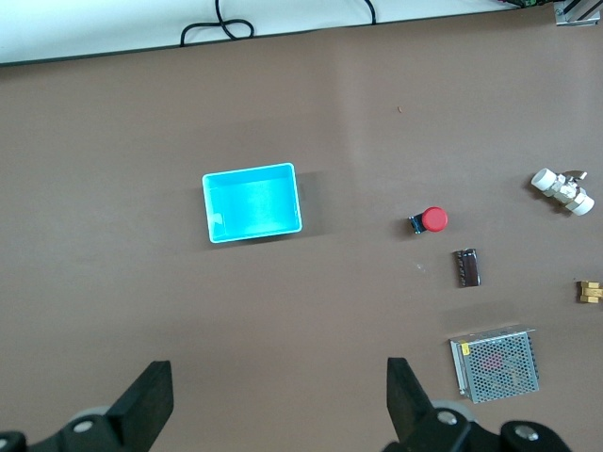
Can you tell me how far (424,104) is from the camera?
2.085 feet

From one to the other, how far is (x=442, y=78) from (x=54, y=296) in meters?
0.779

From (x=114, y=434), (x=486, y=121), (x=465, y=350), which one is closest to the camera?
(x=114, y=434)

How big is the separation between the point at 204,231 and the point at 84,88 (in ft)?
1.100

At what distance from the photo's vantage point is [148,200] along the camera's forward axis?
0.636 meters

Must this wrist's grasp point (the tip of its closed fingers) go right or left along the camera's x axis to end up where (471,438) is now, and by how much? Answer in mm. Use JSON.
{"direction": "right", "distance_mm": 56}

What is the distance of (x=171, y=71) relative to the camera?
64.3cm

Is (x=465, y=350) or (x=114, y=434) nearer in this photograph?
(x=114, y=434)

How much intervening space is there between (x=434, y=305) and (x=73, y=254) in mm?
635

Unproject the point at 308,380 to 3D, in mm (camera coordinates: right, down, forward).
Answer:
(7, 258, 622)

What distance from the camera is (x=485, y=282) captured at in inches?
24.57

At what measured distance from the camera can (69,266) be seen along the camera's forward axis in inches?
24.96

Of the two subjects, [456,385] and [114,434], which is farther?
[456,385]

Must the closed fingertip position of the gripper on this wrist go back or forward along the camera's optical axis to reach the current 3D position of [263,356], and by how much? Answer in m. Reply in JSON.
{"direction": "forward", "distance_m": 0.460}

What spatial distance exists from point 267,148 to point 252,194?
8.4 centimetres

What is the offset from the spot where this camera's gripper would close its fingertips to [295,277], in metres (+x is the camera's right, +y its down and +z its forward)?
(-0.005, 0.019, 0.464)

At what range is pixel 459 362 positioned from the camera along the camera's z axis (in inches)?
23.91

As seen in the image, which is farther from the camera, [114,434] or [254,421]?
[254,421]

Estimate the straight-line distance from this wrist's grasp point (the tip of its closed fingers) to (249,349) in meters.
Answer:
0.490

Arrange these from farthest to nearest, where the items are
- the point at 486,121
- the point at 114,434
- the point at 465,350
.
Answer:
the point at 486,121 > the point at 465,350 > the point at 114,434

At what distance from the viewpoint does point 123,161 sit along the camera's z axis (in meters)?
0.639

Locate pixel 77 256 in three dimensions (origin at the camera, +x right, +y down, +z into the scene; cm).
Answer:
(-39.7, 4.6, 63.4)

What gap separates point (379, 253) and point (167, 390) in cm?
51.7

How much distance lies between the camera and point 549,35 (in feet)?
2.088

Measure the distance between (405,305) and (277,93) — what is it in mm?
430

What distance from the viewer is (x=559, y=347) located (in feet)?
2.030

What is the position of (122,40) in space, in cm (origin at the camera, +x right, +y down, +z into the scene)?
(-32.5, -33.7, 64.4)
